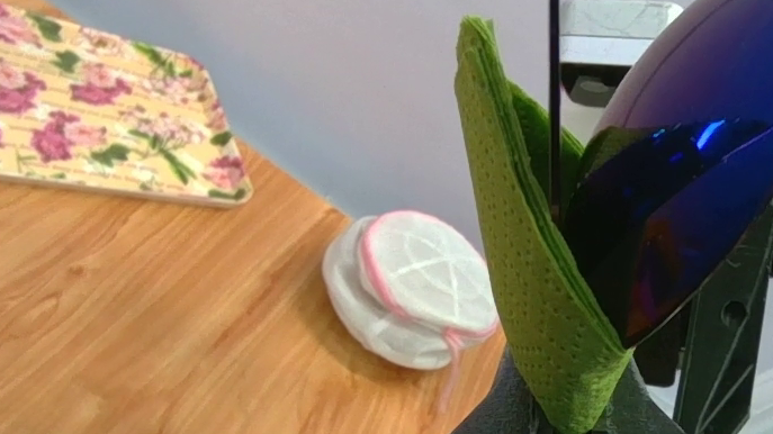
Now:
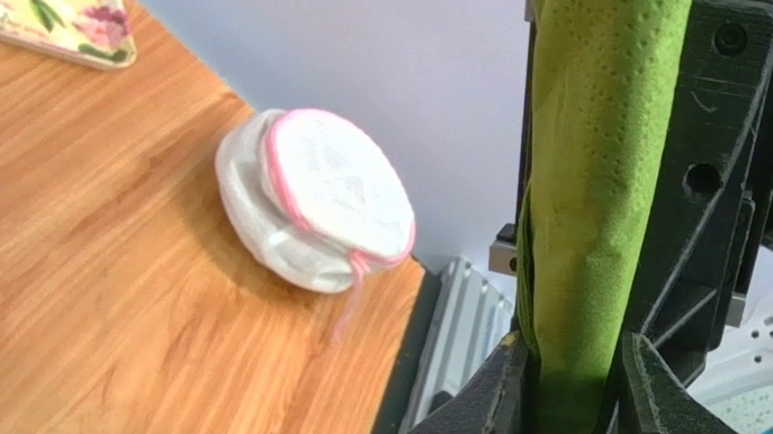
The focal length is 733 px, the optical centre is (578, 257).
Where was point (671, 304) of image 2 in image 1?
moved
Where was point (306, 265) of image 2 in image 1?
[407, 347]
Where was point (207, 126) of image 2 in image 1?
[315, 240]
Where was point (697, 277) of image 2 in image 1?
moved
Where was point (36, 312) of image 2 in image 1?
[193, 411]
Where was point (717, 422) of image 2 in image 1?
on the gripper
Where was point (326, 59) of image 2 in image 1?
[409, 165]
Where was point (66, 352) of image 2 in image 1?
out of view
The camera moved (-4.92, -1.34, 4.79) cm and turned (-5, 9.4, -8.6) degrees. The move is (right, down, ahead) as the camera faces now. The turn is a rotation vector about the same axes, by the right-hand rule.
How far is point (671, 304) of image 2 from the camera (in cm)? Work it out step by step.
Match in image 1: it moved, so can't triangulate
Depth ≈ 18.8 cm
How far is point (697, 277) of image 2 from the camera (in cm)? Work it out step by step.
Match in image 1: it moved, so can't triangulate
Depth ≈ 19.6 cm
